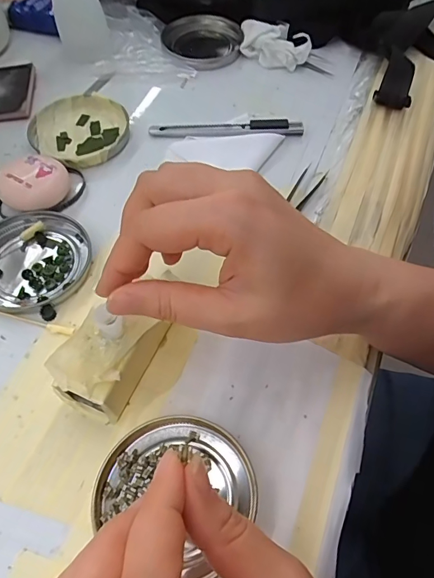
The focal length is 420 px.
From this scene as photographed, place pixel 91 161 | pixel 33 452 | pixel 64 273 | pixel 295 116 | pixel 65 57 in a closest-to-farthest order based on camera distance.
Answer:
1. pixel 33 452
2. pixel 64 273
3. pixel 91 161
4. pixel 295 116
5. pixel 65 57

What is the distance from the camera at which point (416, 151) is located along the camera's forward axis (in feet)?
1.165

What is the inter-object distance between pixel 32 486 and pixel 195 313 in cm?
12.9

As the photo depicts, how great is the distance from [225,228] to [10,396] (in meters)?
0.167

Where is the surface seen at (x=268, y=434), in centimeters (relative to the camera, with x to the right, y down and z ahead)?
(2.9, 8.0, 22.7)

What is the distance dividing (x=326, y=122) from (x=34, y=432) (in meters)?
0.326

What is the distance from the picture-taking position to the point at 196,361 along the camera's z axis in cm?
25.1

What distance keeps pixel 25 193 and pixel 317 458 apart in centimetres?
25.9

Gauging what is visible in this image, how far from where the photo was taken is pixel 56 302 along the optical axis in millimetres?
278

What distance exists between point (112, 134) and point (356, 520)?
15.00 inches

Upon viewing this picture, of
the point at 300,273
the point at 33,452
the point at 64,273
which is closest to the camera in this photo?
the point at 300,273

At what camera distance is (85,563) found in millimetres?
124

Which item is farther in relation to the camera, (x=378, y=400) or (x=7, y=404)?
(x=378, y=400)

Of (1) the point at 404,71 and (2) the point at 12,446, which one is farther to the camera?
(1) the point at 404,71

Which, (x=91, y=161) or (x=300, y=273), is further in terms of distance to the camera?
(x=91, y=161)

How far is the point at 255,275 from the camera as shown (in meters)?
0.180

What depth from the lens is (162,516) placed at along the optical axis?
0.125 metres

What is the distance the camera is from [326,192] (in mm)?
323

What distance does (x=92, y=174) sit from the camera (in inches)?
13.73

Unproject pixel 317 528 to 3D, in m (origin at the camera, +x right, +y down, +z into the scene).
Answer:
(0.051, 0.120, 0.201)

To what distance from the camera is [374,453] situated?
0.364 metres

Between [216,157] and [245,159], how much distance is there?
0.075 ft

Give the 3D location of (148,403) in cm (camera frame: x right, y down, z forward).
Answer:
(-3.9, 6.6, 24.2)
